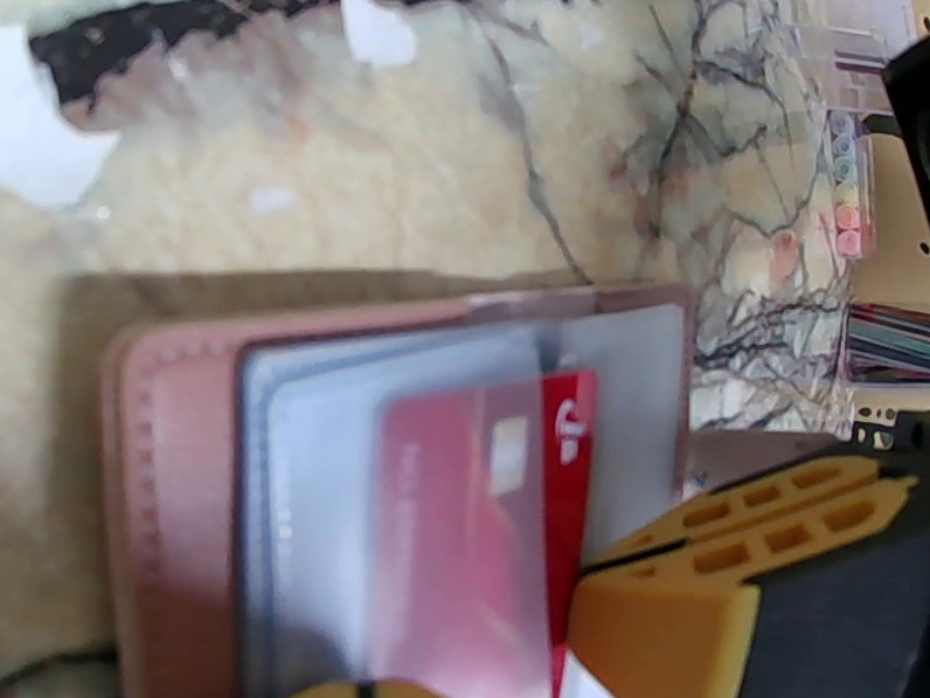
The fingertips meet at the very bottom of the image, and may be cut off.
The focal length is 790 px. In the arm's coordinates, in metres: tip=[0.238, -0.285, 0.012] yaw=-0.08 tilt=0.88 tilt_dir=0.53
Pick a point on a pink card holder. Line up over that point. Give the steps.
Pink card holder: at (175, 478)
Spot straight below the gripper: (281, 669)
Error right in the picture ~ -0.020 m
Error up in the picture ~ 0.031 m
Picture right, in the arm's axes = (cos(yaw), sin(yaw)) = (cos(-0.08), sin(-0.08)) = (0.997, -0.080)
Picture up, in the arm's axes = (-sin(yaw), cos(yaw)) = (0.080, 0.997)
Move = error right * picture right + error up * picture up = -0.020 * (0.997, -0.080) + 0.031 * (0.080, 0.997) = (-0.017, 0.033) m
Goal = tip + move = (0.238, -0.285) + (-0.017, 0.033) = (0.221, -0.252) m
Distance to move = sqrt((-0.017)**2 + 0.033**2) = 0.037 m
Lined up already (within 0.02 m)? 0.037 >= 0.02, so no
